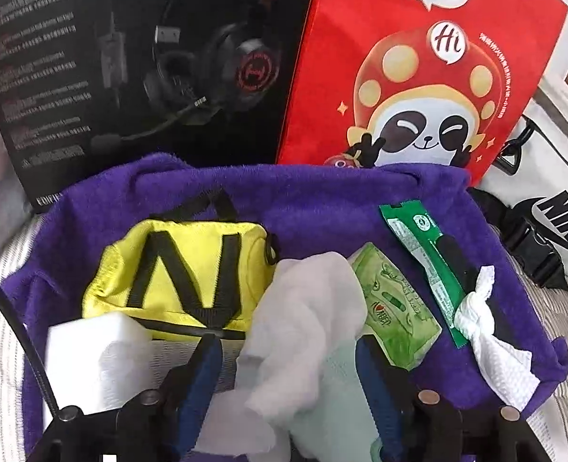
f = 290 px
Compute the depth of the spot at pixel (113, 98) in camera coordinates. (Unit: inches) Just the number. 5.7
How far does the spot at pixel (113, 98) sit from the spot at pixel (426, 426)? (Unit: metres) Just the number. 0.216
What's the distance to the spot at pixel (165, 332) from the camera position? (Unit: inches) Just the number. 5.0
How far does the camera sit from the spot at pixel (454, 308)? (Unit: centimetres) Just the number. 17.9
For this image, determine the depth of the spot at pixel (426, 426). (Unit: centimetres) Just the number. 5.9
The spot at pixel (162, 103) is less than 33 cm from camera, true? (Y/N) Y
